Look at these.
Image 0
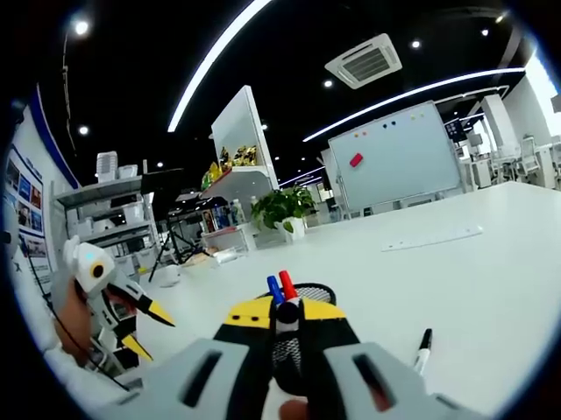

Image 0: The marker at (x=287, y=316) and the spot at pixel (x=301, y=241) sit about 83.9 centimetres from each other.
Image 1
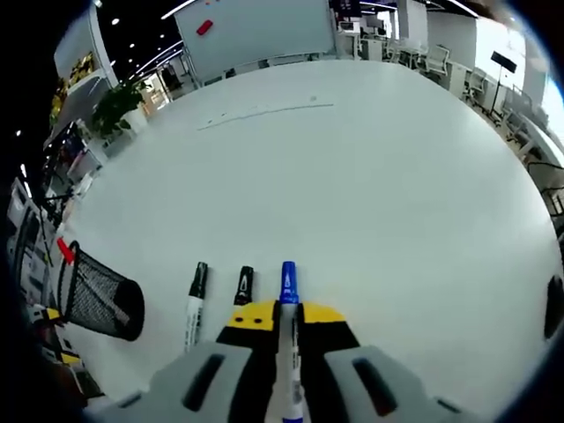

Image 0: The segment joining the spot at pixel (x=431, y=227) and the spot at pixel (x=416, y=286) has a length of 33.4 centimetres.
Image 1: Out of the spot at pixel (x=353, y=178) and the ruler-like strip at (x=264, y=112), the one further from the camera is the ruler-like strip at (x=264, y=112).
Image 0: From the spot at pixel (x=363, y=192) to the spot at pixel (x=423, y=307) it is 119.9 centimetres.
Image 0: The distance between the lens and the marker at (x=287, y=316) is 10.0 centimetres.
